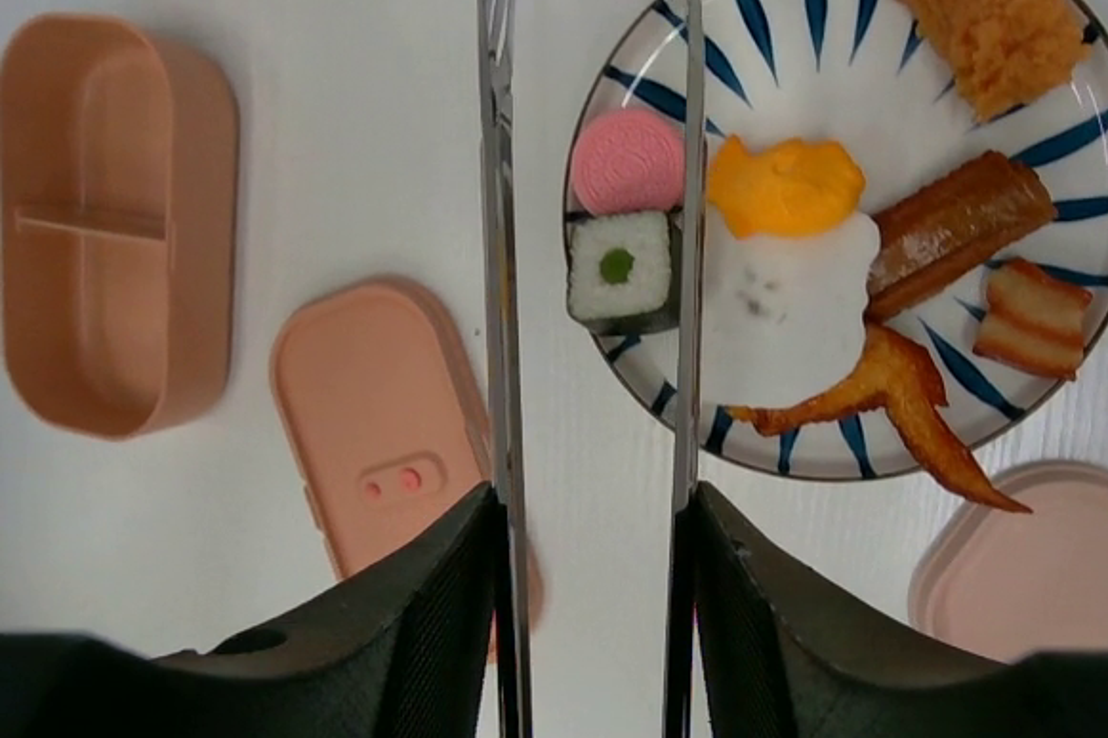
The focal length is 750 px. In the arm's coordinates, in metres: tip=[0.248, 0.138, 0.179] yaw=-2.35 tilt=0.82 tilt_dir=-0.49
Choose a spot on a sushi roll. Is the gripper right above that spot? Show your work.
Sushi roll: at (624, 277)
Going straight down, the gripper lands at: (704, 405)
Error right in the picture ≈ -0.027 m
Error up in the picture ≈ 0.048 m
Picture right, in the arm's axes = (cos(yaw), sin(yaw)) = (cos(-2.35), sin(-2.35)) = (-0.703, -0.711)
Picture up, in the arm's axes = (-sin(yaw), cos(yaw)) = (0.711, -0.703)
Move = error right · picture right + error up · picture up = -0.027 · (-0.703, -0.711) + 0.048 · (0.711, -0.703) = (0.053, -0.015) m
Goal = tip + move = (0.248, 0.138) + (0.053, -0.015) = (0.301, 0.123) m
Distance to move = √(0.053² + (-0.015)²) = 0.055 m
Lined up (within 0.02 m)? 0.055 ≥ 0.02, so no
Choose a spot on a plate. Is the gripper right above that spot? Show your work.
Plate: at (815, 56)
Going straight down, the gripper lands at: (704, 405)
Error right in the picture ≈ 0.036 m
Error up in the picture ≈ 0.130 m
Picture right, in the arm's axes = (cos(yaw), sin(yaw)) = (cos(-2.35), sin(-2.35)) = (-0.703, -0.711)
Picture up, in the arm's axes = (-sin(yaw), cos(yaw)) = (0.711, -0.703)
Move = error right · picture right + error up · picture up = 0.036 · (-0.703, -0.711) + 0.130 · (0.711, -0.703) = (0.067, -0.117) m
Goal = tip + move = (0.248, 0.138) + (0.067, -0.117) = (0.315, 0.021) m
Distance to move = √(0.067² + (-0.117)²) = 0.135 m
Lined up (within 0.02 m)? 0.135 ≥ 0.02, so no
